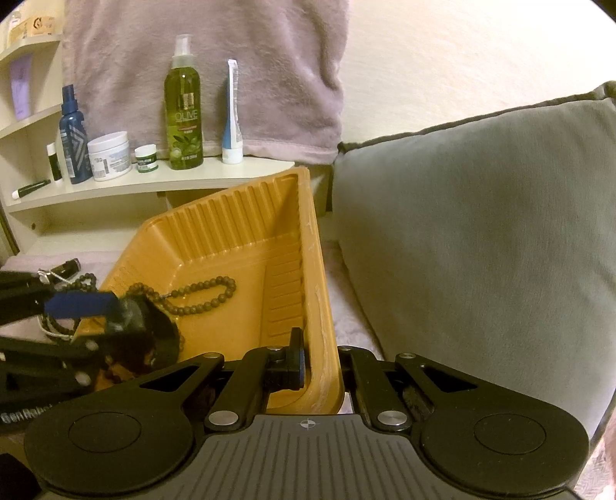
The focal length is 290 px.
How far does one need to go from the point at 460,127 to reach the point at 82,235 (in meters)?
0.56

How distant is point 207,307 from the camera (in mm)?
251

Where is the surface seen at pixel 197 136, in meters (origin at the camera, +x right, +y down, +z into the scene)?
(-0.144, -0.165, 0.319)

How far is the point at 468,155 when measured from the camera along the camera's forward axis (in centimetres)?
18.1

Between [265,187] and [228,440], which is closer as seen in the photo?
[228,440]

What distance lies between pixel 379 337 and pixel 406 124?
13.54 inches

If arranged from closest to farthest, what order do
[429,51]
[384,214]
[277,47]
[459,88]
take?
[384,214] → [277,47] → [429,51] → [459,88]

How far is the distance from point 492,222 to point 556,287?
0.06m

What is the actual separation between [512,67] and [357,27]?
0.987 feet

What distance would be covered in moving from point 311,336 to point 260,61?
13.64 inches

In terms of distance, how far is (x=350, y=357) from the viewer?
9.3cm

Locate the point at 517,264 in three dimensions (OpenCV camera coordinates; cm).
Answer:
(13.1, -0.1, 14.8)

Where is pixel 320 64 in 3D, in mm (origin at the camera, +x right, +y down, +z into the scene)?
(13, -262, 306)

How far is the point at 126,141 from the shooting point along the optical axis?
30.8 centimetres

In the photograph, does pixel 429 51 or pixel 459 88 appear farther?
pixel 459 88

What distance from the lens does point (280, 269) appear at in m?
0.27

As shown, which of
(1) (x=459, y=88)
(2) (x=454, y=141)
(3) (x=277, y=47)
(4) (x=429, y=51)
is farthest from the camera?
(1) (x=459, y=88)

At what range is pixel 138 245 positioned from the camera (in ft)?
0.92

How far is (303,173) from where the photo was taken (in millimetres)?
279

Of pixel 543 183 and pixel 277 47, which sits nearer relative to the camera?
pixel 543 183

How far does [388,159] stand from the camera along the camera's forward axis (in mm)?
263

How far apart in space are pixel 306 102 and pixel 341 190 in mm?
133

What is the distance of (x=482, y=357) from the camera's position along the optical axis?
167 millimetres
